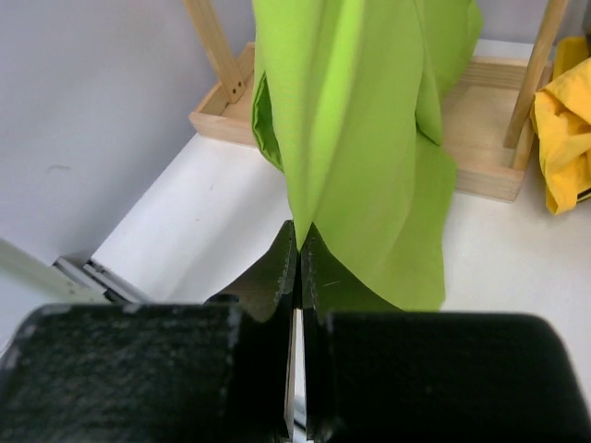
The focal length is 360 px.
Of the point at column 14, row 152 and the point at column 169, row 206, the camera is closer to the point at column 14, row 152.
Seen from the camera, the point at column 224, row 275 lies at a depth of 537 mm.
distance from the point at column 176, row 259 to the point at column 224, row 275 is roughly 97 mm
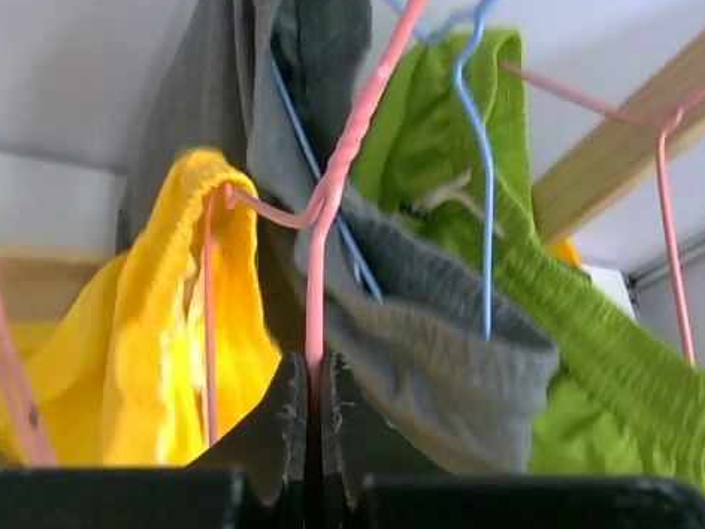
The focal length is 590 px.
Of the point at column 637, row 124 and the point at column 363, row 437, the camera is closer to the point at column 363, row 437.
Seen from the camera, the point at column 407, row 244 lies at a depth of 346 mm.
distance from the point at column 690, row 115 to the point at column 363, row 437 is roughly 328 mm
